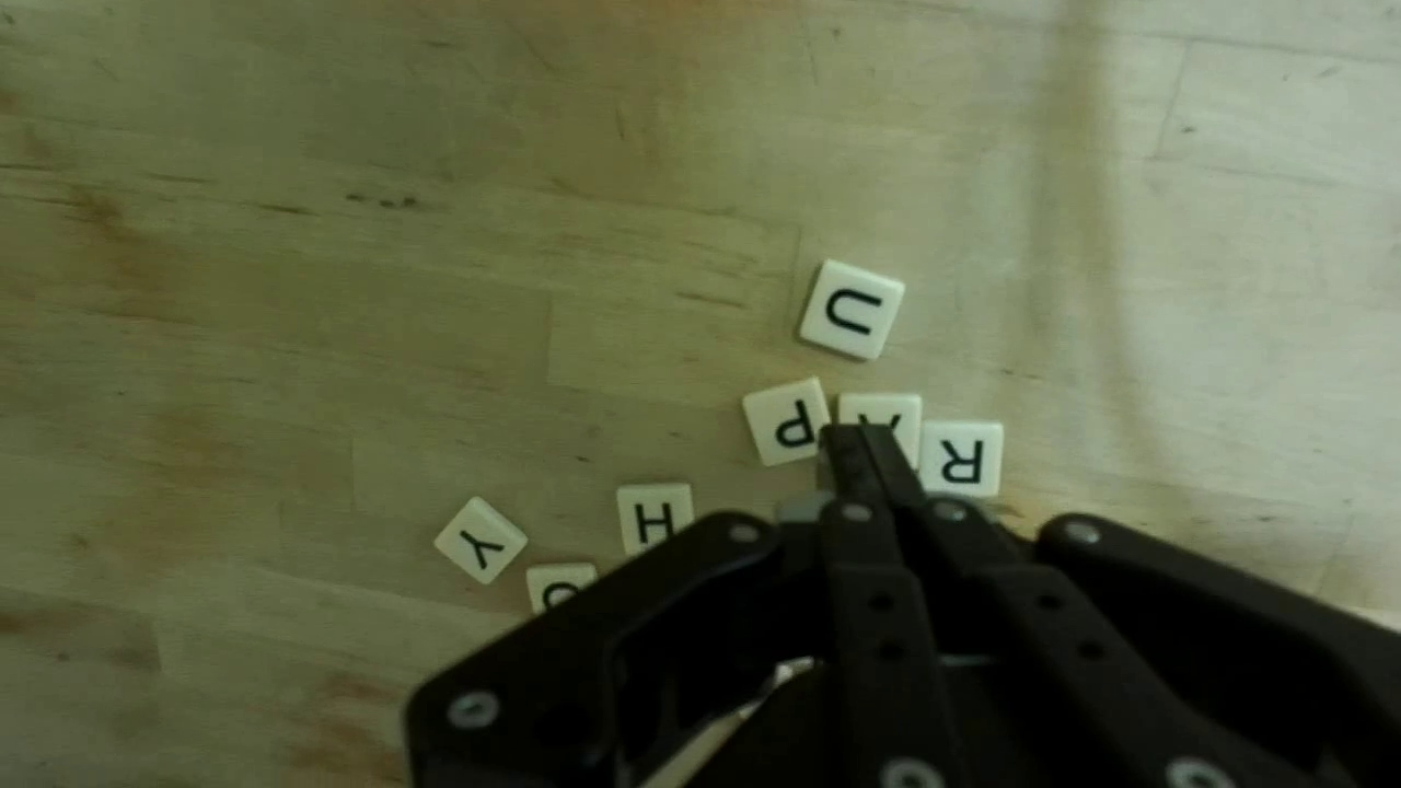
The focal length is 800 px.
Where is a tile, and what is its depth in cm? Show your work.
Location: (478, 540)
Edges: (453, 517), (507, 564)
Apparent span = √((507 - 453)² + (564 - 517)²) = 72 px
Real span ≈ 1.9 cm
Distance = focal length × real span / apparent span = 800 × 1.9 / 72 = 21.1 cm
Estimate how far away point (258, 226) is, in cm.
19.4
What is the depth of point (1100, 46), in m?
0.160
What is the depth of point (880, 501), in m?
0.135
